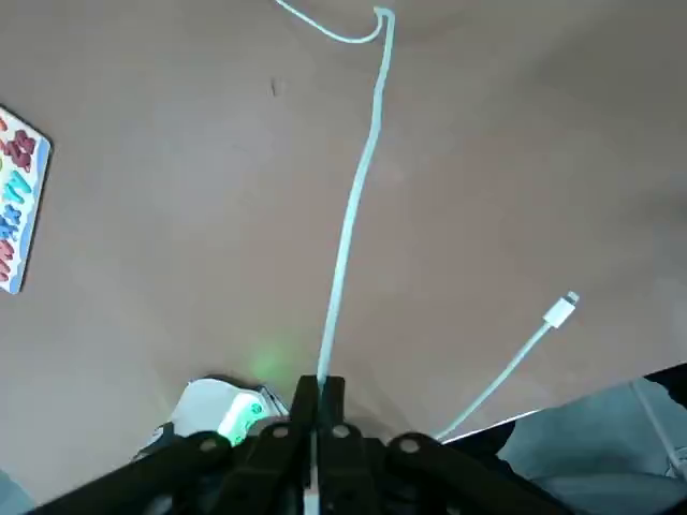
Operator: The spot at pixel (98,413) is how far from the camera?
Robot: 76.4 cm.
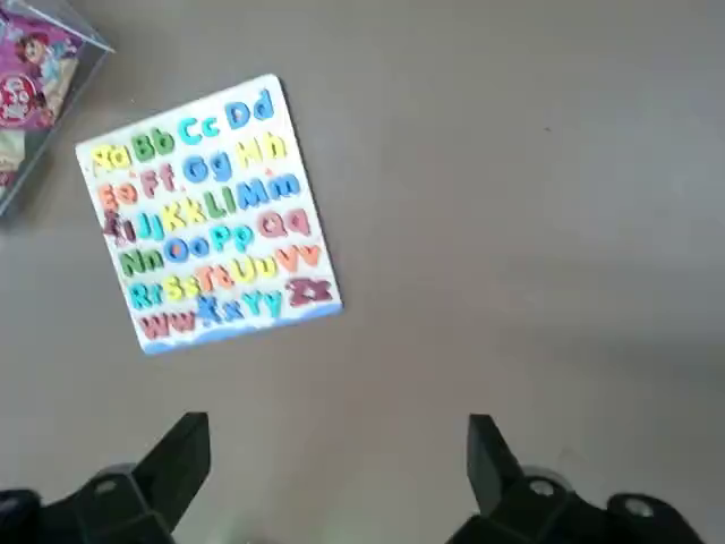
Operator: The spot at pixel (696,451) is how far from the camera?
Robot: 53.0 cm.
